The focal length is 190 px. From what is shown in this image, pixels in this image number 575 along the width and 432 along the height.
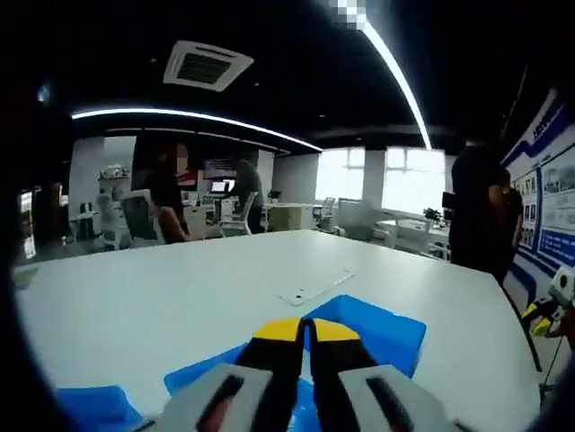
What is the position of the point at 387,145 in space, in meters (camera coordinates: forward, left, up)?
(4.043, -2.186, 2.227)

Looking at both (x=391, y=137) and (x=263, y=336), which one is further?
(x=391, y=137)

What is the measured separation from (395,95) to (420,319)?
3.12m

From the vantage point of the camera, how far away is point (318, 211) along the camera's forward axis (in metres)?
4.62

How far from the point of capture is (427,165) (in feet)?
11.70

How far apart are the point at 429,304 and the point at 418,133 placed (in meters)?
4.35

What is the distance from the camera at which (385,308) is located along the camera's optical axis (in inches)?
14.59

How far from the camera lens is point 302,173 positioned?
537.4 cm

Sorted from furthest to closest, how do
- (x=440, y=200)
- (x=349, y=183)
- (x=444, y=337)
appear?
(x=349, y=183) > (x=440, y=200) > (x=444, y=337)

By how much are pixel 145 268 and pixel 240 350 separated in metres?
0.46

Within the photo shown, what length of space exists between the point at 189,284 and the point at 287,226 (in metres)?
3.92

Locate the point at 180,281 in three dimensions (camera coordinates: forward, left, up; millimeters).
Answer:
(398, 306, -120)

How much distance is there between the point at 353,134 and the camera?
396.9 cm

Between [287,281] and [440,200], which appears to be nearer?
[287,281]

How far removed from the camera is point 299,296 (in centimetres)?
41.4

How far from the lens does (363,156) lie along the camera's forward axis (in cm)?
459.8

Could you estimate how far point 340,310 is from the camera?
0.32m

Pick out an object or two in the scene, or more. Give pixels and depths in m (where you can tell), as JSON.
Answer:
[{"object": "table", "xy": [180, 287], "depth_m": 0.370}, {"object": "small clear strip", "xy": [314, 287]}, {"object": "blue bin", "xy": [381, 330], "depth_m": 0.272}]
